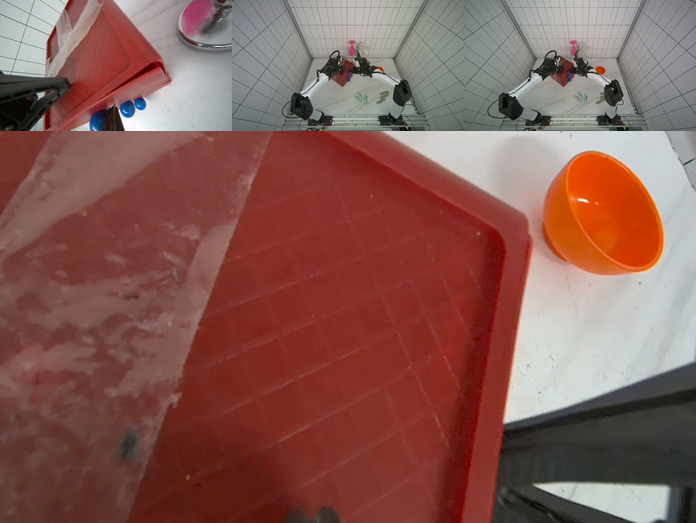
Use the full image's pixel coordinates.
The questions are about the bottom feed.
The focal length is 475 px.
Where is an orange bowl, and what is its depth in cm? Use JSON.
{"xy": [601, 212], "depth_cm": 47.4}
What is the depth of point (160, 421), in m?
0.092
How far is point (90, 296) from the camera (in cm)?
9.6
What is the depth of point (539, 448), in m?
0.125
